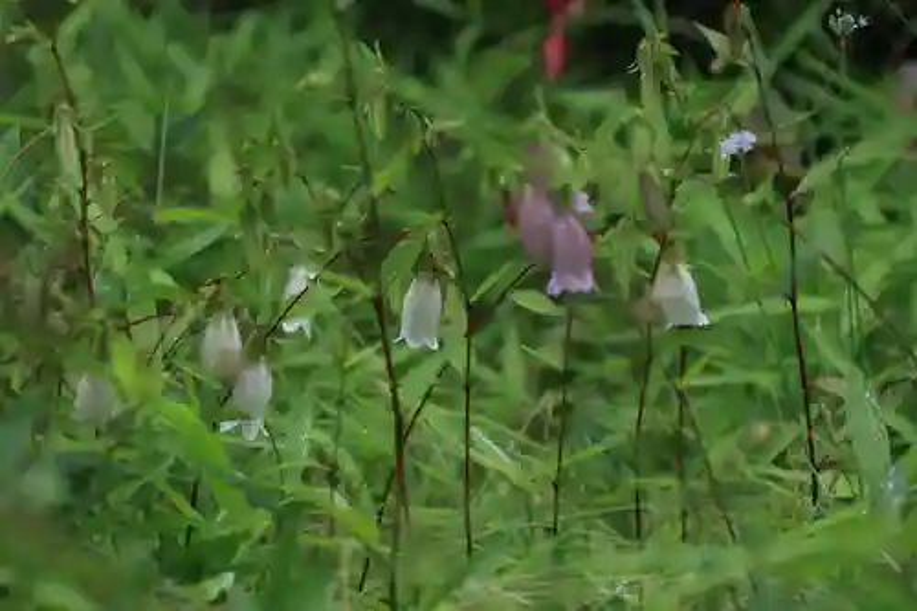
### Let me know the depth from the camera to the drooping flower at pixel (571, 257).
About 160.9 cm

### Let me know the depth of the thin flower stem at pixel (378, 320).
About 154.1 cm

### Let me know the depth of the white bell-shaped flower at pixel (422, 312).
About 155.1 cm

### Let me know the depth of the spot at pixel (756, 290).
About 199.8 cm

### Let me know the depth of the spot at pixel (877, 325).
About 197.3 cm

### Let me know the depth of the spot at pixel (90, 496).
About 150.4 cm

